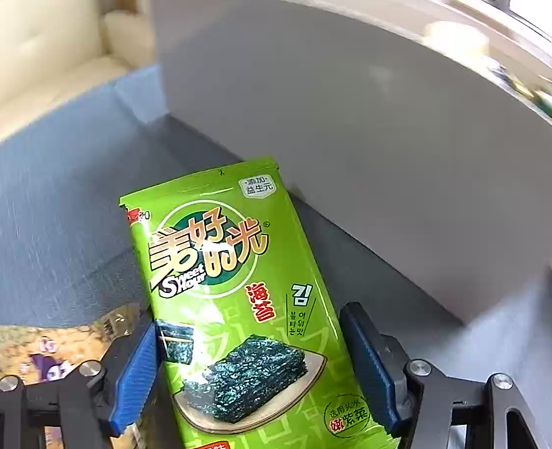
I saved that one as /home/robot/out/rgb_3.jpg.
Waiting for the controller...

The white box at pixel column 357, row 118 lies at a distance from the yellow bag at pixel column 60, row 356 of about 172 mm.
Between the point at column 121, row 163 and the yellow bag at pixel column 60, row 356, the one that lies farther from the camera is the point at column 121, row 163.
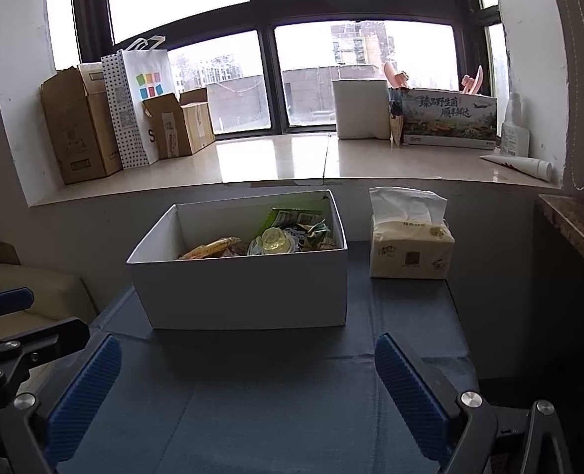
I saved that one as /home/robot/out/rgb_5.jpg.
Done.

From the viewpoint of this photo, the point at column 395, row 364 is 97 mm away.
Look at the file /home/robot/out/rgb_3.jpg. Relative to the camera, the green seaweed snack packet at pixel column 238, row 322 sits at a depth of 106 mm.
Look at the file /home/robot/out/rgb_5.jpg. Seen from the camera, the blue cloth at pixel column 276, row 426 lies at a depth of 277 mm.
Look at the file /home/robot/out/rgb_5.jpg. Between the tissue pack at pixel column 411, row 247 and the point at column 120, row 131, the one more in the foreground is the tissue pack at pixel column 411, row 247.
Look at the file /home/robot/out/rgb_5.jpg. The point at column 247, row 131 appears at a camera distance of 1105 mm.
